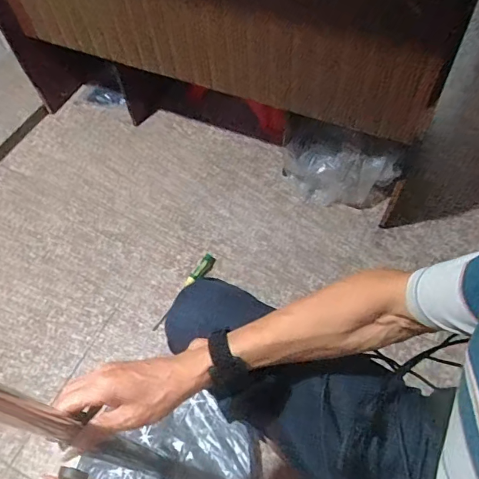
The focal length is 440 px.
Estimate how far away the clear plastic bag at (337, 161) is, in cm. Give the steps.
Endpoints: (283, 142), (402, 175)
Real size ≈ 32.0 cm
Size in the image = √((402 - 283)² + (175 - 142)²) = 123 px
Distance = focal length × real size / size in the image = 440 × 32.0 / 123 = 114.5 cm
